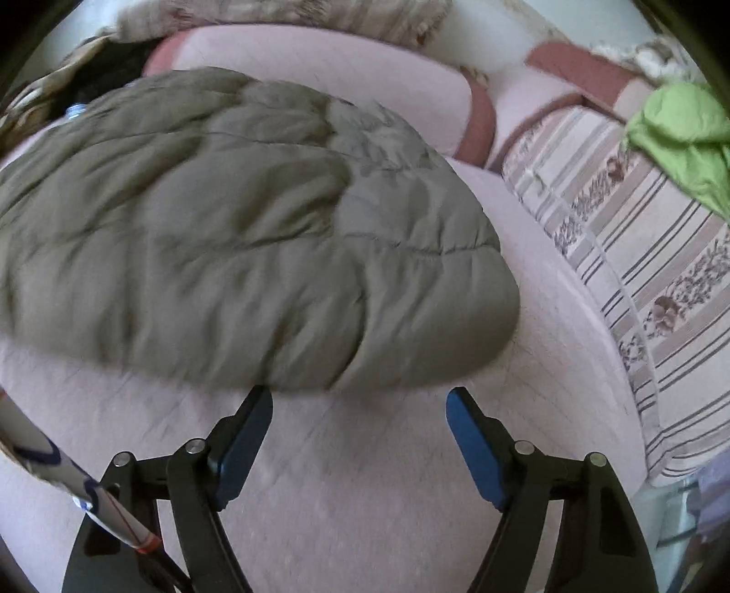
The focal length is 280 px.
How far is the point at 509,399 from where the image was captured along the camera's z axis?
20.0 centimetres

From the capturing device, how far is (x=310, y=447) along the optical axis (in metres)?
0.143

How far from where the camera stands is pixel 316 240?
12.0 centimetres

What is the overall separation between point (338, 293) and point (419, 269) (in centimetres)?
4.1

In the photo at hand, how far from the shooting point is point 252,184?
117 millimetres

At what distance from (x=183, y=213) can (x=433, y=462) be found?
19.5 cm

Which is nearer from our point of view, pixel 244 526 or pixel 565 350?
pixel 244 526

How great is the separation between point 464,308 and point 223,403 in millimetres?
141

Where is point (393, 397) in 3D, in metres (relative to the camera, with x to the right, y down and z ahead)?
(0.021, 0.055, 0.177)

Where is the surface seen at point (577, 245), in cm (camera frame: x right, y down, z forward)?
(40.4, -12.9, 40.0)

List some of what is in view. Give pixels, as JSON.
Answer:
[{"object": "green cloth", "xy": [685, 132]}, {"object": "striped cushion", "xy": [639, 256]}]

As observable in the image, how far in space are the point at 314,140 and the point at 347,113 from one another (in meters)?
0.115

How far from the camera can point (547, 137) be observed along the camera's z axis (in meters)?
0.435

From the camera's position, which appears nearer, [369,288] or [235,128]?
[369,288]

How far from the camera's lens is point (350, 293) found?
11.6cm

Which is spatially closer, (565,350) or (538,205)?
(565,350)

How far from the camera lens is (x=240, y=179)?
0.115 m

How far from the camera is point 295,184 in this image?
5.03 inches
